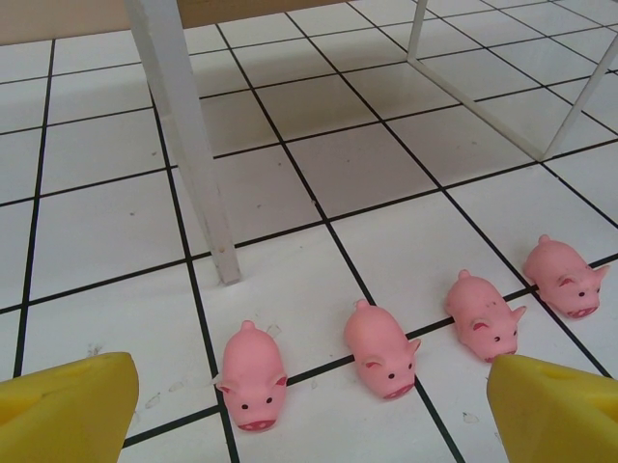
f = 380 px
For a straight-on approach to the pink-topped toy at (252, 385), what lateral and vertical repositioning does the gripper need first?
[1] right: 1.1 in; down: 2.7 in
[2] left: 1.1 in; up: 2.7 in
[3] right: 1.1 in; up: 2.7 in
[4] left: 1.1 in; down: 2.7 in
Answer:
[4] left: 1.1 in; down: 2.7 in
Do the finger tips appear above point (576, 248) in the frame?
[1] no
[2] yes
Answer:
[1] no
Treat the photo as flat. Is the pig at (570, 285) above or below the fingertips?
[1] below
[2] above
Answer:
[2] above
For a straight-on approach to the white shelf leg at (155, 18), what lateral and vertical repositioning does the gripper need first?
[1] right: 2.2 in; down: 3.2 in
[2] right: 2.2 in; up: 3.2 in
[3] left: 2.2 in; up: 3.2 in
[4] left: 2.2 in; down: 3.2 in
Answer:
[3] left: 2.2 in; up: 3.2 in
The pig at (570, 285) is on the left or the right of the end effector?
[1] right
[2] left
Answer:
[1] right
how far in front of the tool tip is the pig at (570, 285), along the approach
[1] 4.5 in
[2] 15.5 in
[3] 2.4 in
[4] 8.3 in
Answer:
[1] 4.5 in
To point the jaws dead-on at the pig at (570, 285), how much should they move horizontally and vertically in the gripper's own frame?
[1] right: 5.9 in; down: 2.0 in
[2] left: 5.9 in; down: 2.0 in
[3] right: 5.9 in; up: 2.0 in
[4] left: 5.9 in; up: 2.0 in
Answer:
[1] right: 5.9 in; down: 2.0 in
